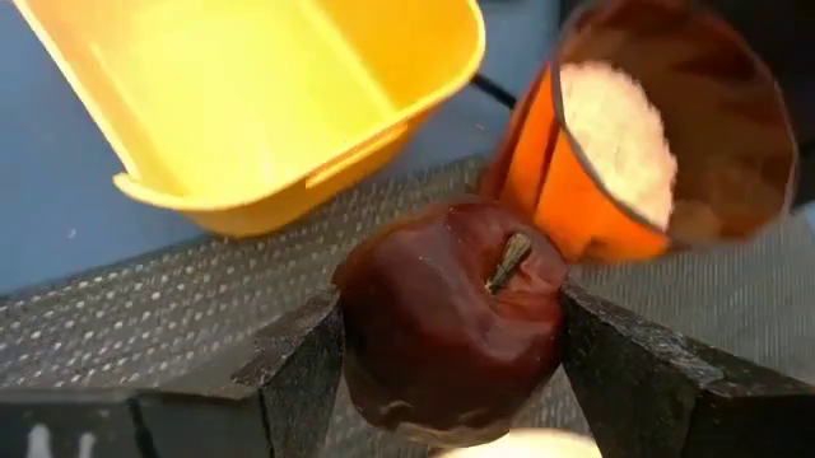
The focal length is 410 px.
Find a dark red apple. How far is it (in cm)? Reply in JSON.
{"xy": [448, 284], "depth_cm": 8.9}
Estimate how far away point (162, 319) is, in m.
0.18
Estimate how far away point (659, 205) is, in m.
0.16
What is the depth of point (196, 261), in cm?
19.0
